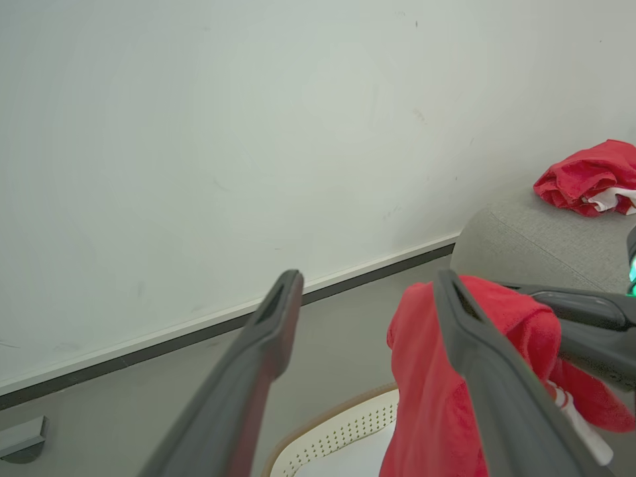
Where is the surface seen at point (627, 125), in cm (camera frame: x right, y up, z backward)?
(103.0, 38.4, -94.0)

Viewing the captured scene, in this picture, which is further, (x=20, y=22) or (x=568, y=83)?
(x=568, y=83)

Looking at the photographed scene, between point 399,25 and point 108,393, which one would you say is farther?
point 108,393

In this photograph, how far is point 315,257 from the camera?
80.4cm

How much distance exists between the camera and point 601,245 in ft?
1.386

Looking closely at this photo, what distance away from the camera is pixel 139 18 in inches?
18.71

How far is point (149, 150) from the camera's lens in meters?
0.566

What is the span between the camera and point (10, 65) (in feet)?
1.504

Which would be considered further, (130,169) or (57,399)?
(57,399)

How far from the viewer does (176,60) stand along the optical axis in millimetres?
514

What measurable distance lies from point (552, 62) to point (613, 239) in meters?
0.541

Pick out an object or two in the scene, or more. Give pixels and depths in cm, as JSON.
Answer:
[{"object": "oval white plastic laundry basket", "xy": [334, 433], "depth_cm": 50.1}]

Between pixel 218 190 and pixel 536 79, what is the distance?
78.4 centimetres

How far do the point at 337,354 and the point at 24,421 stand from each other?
66.2 cm

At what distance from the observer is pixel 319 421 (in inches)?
18.64

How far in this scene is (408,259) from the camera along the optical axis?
0.918m

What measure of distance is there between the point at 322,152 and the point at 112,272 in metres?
0.464

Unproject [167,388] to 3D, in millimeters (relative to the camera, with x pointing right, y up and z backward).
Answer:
(-322, -326, -721)
